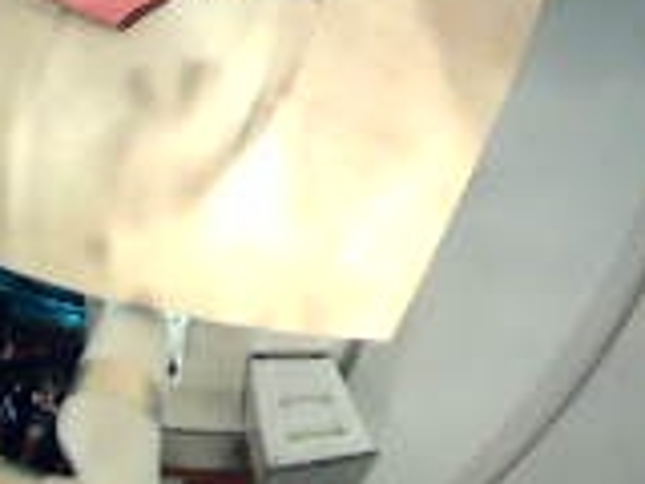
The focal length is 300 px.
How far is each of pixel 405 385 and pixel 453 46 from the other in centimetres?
102.7

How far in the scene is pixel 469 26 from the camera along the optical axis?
276 mm

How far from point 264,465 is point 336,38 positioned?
114.4 cm

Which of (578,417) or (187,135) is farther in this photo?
(578,417)

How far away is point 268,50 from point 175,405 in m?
1.532

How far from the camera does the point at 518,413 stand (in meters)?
0.595

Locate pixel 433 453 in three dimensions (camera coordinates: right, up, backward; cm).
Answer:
(32.8, -68.1, -79.8)

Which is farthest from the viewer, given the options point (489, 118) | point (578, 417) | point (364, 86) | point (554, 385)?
point (554, 385)

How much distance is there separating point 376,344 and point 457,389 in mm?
430

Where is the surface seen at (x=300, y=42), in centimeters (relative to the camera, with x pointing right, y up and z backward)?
(-2.6, 18.5, -25.2)

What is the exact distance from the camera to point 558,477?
1.439ft

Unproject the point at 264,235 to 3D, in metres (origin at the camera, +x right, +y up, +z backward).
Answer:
(-0.062, 0.006, -0.322)

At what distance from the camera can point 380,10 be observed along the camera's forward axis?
9.92 inches

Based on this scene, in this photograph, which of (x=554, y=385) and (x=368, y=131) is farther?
(x=554, y=385)

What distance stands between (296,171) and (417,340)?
0.868 m

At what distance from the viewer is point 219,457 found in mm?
1355

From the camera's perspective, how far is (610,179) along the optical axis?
48.8 centimetres

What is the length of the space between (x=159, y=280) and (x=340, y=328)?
0.232 m

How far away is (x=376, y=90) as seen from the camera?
28.8 centimetres

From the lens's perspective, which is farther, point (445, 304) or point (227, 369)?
point (227, 369)

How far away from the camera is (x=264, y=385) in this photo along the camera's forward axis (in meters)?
1.097

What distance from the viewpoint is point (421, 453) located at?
84.0 centimetres

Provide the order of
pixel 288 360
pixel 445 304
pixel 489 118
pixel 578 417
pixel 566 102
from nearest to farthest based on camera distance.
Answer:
1. pixel 489 118
2. pixel 578 417
3. pixel 566 102
4. pixel 445 304
5. pixel 288 360
